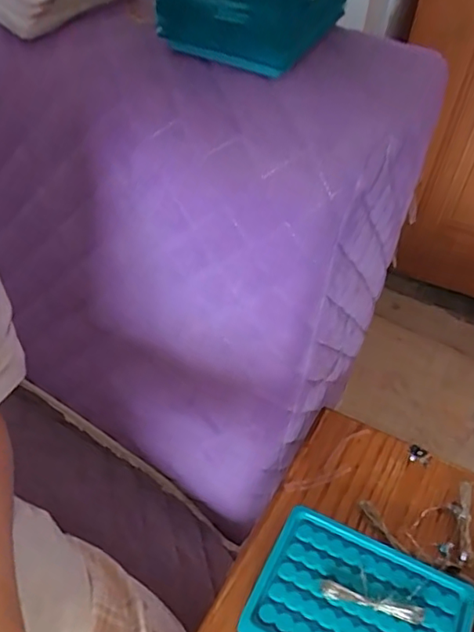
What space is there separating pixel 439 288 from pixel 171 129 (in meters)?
1.165

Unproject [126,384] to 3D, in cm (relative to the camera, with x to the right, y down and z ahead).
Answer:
(-9.7, 6.0, 48.9)

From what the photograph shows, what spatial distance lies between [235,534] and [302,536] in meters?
0.168

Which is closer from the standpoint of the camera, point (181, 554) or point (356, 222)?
point (356, 222)

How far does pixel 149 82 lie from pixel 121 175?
0.062m

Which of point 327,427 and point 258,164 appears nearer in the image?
point 258,164

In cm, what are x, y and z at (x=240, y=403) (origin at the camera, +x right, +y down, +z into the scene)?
(0.2, 6.9, 43.7)

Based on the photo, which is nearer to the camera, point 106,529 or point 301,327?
point 301,327

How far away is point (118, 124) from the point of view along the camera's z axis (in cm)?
39.3

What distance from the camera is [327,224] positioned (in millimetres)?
344

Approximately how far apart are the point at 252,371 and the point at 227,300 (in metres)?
0.059

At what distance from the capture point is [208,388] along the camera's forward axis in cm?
44.3

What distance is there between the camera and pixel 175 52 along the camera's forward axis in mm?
400

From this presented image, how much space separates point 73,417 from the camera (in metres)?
0.574

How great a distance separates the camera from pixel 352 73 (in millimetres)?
421

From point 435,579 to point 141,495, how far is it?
0.277 meters

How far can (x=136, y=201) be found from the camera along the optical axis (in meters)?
0.402

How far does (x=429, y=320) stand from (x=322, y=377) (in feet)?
3.169

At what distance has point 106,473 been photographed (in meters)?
0.539

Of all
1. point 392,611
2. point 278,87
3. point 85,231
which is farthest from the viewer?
point 85,231

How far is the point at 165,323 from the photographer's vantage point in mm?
436

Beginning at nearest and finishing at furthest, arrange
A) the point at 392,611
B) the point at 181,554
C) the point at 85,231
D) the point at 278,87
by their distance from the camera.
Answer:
1. the point at 392,611
2. the point at 278,87
3. the point at 85,231
4. the point at 181,554

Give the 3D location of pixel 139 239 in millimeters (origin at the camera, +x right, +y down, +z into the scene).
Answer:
(-71, -54, 413)
